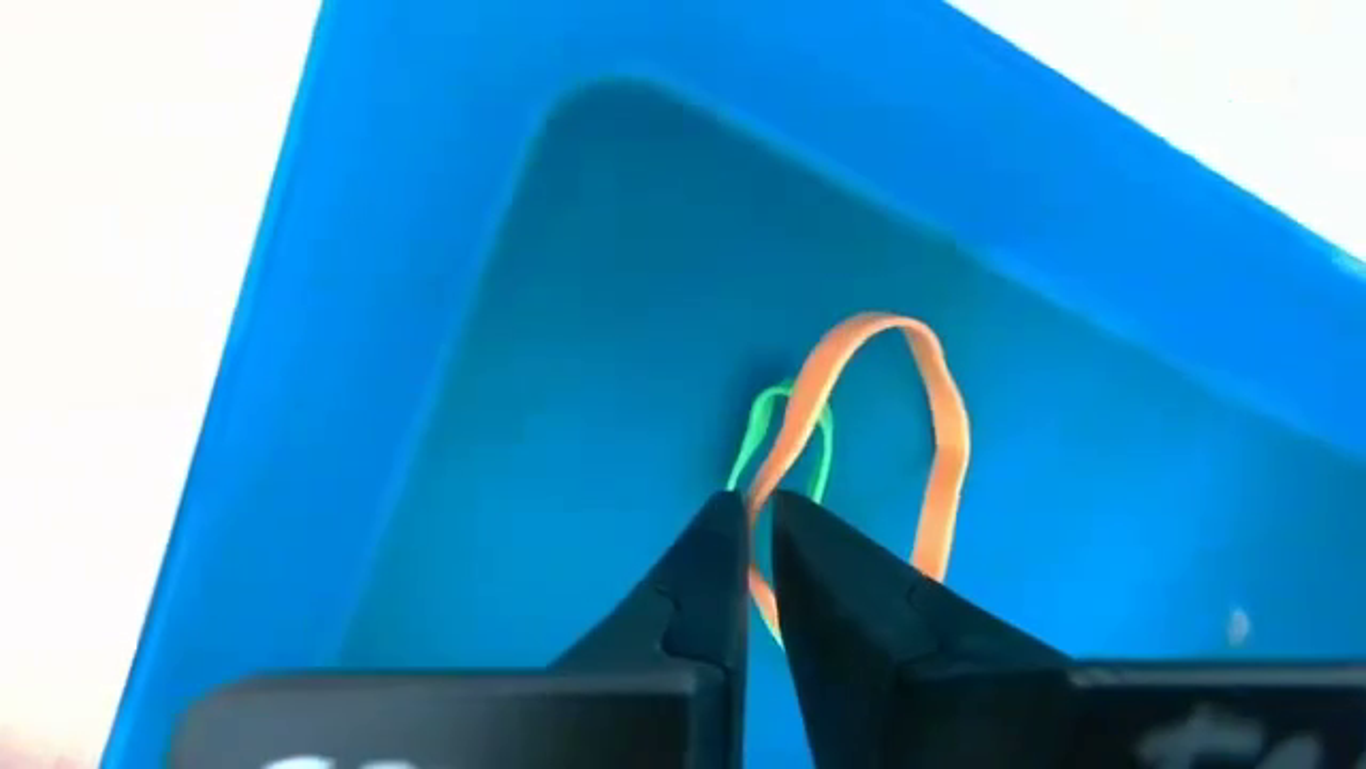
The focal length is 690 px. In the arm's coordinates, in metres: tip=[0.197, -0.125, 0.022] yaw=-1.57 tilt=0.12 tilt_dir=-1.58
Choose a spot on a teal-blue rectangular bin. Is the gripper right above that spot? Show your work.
Teal-blue rectangular bin: pixel (605, 189)
Where the gripper would land: (721, 435)
Gap right in the picture ≈ -0.021 m
Gap up in the picture ≈ 0.047 m
Picture right, in the arm's axes = (cos(yaw), sin(yaw)) = (cos(-1.57), sin(-1.57)) = (0.001, -1.000)
Picture up, in the arm's axes = (-sin(yaw), cos(yaw)) = (1.000, 0.001)
Move = gap right × picture right + gap up × picture up = -0.021 × (0.001, -1.000) + 0.047 × (1.000, 0.001) = (0.047, 0.021) m
Target = tip + move = (0.197, -0.125) + (0.047, 0.021) = (0.244, -0.104) m
Distance to move = √(0.047² + 0.021²) = 0.051 m
Lined up (within 0.02 m)? 0.051 ≥ 0.02, so no
